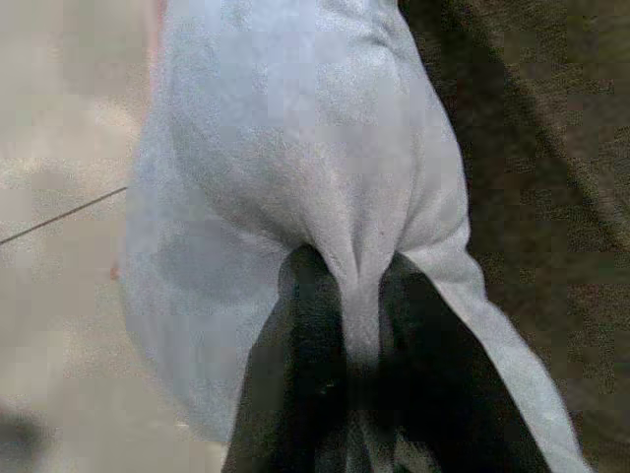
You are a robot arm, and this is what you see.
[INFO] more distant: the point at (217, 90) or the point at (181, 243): the point at (181, 243)
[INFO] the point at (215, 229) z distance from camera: 4.4in
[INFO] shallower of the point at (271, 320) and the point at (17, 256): the point at (271, 320)
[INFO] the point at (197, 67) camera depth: 3.6in
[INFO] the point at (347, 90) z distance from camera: 3.1in
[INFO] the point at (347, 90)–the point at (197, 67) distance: 1.5in
